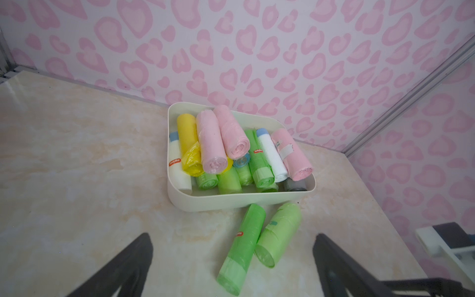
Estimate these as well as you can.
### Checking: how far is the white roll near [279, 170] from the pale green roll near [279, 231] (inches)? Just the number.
4.8

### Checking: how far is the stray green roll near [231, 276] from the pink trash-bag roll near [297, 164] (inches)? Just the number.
9.6

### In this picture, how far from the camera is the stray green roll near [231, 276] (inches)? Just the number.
10.1

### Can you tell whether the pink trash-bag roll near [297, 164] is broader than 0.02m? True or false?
True

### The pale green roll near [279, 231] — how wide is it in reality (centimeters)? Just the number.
5.4

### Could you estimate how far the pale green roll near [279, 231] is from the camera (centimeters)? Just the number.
32.6

